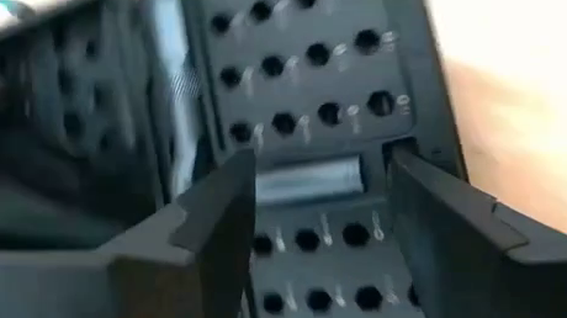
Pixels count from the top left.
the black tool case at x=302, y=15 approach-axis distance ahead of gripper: 2 centimeters
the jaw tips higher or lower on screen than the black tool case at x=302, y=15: lower
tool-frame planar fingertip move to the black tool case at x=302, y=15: 1 centimeter left; 4 centimeters up
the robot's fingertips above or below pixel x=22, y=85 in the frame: below
